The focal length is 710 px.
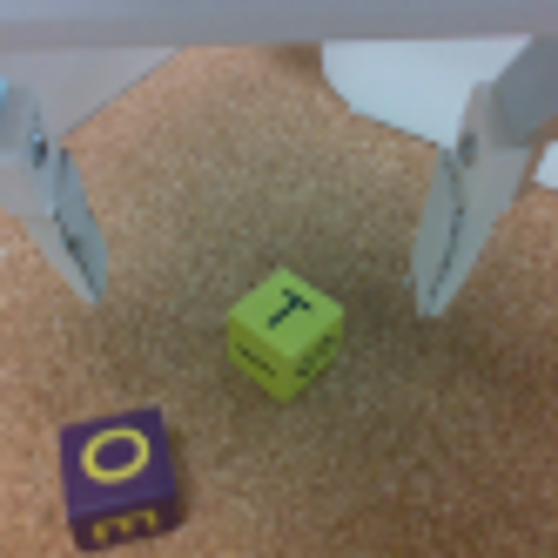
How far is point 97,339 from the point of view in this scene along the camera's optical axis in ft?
1.014

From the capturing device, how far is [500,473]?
0.282 metres

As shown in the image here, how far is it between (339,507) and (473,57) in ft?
0.832

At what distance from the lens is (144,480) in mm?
235

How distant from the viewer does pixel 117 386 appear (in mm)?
294

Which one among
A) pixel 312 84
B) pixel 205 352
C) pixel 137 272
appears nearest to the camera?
pixel 205 352

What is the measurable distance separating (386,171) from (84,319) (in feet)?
0.616

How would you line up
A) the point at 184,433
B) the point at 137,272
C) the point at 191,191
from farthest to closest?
the point at 191,191, the point at 137,272, the point at 184,433

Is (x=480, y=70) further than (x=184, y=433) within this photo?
Yes

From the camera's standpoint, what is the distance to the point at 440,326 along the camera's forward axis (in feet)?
1.081

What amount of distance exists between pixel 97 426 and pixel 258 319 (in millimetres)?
73

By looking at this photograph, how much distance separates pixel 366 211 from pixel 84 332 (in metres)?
0.159

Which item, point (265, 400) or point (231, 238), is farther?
point (231, 238)

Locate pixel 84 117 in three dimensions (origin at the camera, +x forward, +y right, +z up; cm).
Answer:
(40.9, -11.2, 9.3)

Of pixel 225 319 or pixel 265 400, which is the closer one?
pixel 265 400

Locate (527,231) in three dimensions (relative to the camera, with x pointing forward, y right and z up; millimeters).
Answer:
(376, 132, 25)

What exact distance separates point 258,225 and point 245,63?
149mm

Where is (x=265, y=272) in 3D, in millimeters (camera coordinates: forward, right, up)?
(343, -7, 3)

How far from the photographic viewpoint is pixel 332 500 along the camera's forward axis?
0.883ft

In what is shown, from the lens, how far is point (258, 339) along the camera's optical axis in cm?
27.7

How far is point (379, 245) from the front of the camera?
361 millimetres

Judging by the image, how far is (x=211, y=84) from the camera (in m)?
0.443

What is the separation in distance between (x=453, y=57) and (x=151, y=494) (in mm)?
285
